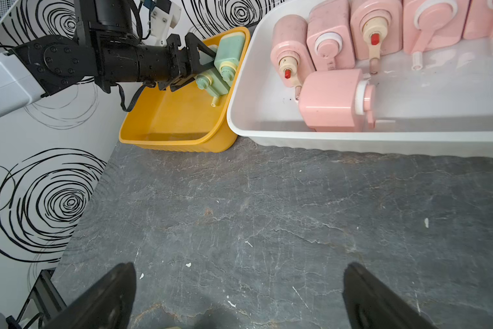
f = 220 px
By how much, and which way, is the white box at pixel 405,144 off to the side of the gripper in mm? 156 mm to the right.
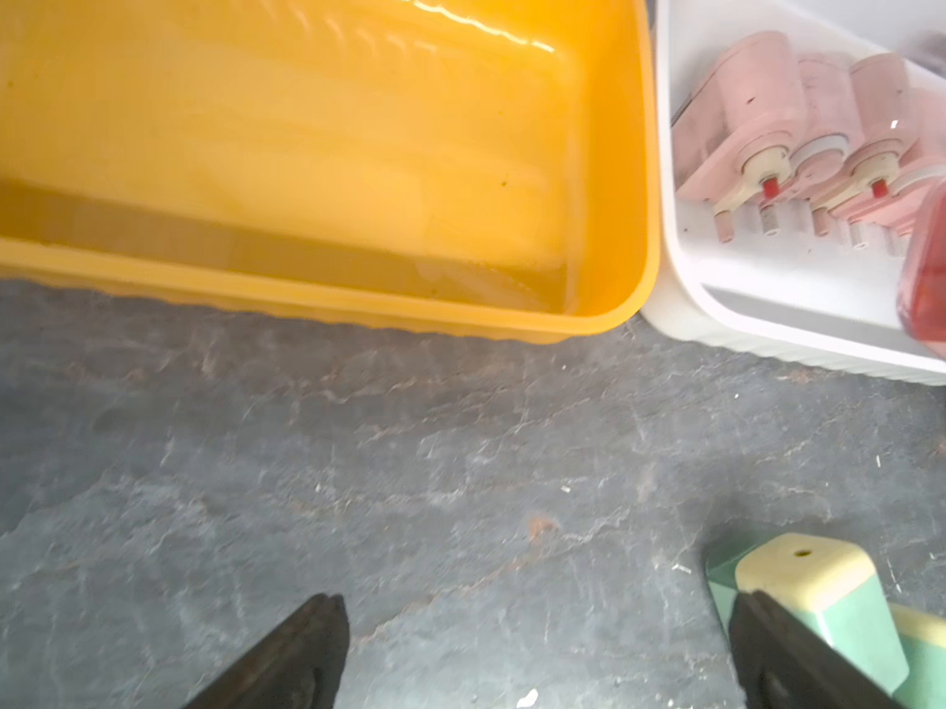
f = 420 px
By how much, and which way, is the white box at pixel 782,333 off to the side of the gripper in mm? 140 mm to the right.
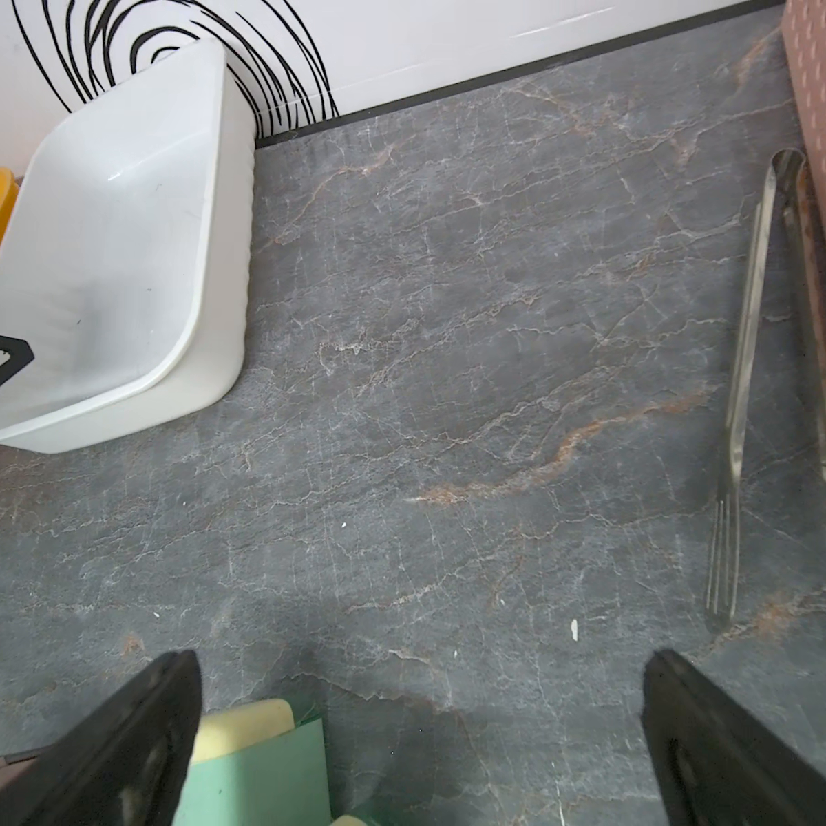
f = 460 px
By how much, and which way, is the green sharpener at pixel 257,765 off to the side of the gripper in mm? 69 mm to the left.
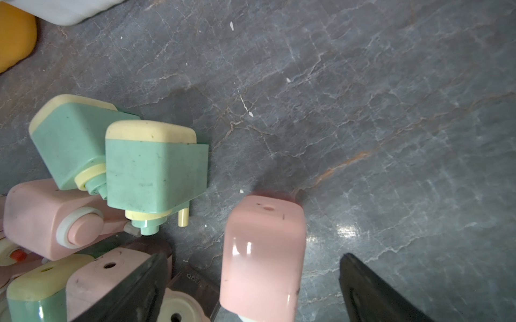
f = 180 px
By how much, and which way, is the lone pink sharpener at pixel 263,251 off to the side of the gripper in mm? 6 mm to the right.
